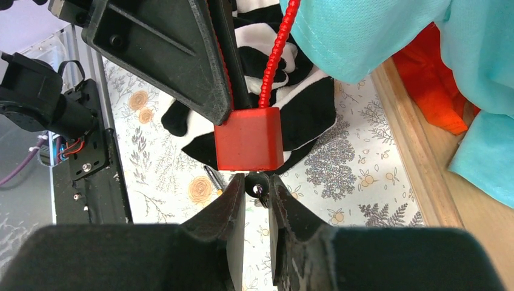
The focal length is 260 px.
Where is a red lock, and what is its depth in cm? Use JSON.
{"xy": [248, 134], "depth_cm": 12.7}
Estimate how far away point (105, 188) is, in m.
0.416
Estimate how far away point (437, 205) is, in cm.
25.1
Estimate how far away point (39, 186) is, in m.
0.451
